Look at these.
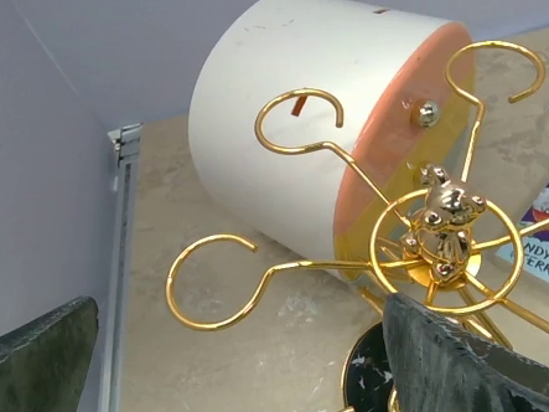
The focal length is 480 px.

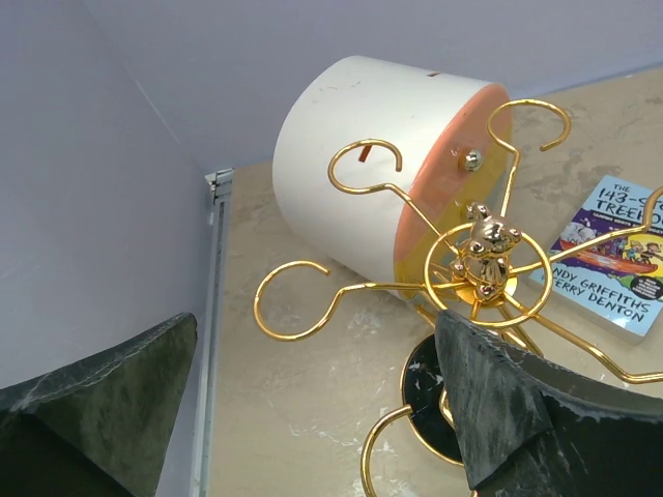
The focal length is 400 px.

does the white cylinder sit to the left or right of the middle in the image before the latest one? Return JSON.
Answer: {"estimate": "right"}
